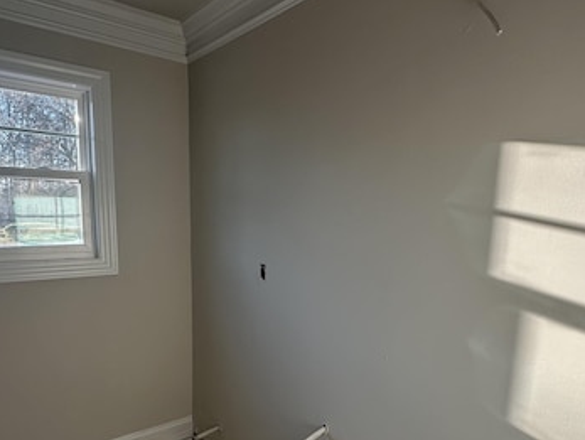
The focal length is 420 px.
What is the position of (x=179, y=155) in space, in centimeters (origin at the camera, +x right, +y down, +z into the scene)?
(-67, -36, 258)

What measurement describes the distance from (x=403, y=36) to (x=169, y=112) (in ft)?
4.97

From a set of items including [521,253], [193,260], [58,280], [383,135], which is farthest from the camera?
[193,260]

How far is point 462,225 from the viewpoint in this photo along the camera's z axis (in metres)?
1.28

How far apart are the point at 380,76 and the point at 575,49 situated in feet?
1.99

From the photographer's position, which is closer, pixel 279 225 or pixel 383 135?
pixel 383 135

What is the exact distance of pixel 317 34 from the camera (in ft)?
5.90

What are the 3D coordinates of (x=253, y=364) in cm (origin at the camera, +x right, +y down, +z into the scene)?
(-20, 77, 213)

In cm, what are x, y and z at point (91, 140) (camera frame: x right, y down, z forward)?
(-106, -39, 230)

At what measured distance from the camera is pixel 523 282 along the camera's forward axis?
114 centimetres

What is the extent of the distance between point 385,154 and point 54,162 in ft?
5.63

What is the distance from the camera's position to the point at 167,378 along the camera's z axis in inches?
100

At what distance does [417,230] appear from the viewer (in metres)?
1.41

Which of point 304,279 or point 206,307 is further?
point 206,307

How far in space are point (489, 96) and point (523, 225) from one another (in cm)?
37

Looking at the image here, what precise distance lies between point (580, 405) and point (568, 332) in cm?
19

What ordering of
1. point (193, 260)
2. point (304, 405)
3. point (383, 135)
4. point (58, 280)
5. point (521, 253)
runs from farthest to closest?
point (193, 260)
point (58, 280)
point (304, 405)
point (383, 135)
point (521, 253)

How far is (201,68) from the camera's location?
98.5 inches

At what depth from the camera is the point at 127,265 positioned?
2.39 meters

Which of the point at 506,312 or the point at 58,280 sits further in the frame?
the point at 58,280

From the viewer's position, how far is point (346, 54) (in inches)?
66.1

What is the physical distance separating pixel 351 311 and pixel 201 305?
1236 mm

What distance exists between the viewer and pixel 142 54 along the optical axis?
2.45 metres
